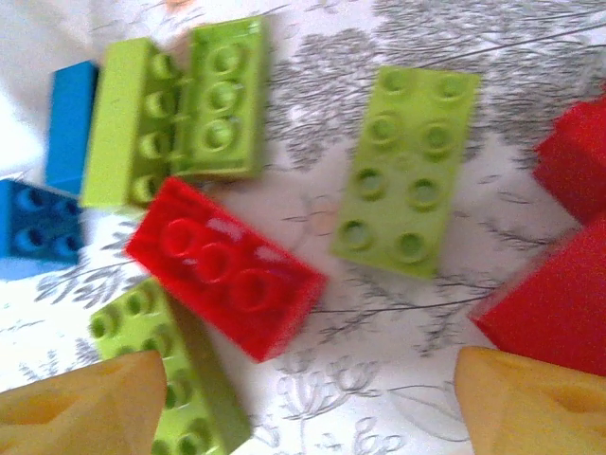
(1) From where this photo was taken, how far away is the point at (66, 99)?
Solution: 14.1 centimetres
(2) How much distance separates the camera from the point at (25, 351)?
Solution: 16.2 centimetres
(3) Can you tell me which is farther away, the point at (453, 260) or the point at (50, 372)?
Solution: the point at (50, 372)
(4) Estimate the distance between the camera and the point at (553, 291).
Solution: 8.5 centimetres
